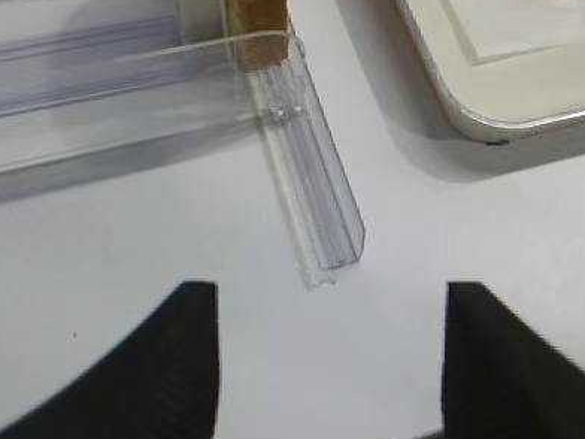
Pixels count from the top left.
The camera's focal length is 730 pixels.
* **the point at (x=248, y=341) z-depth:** 28.5 cm
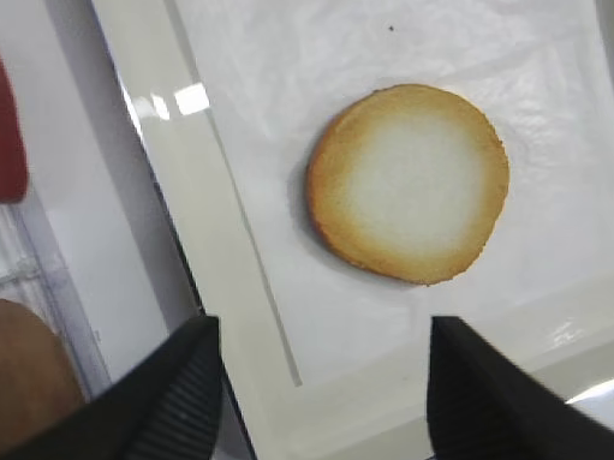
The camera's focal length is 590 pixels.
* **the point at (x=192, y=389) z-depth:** 9.8 cm
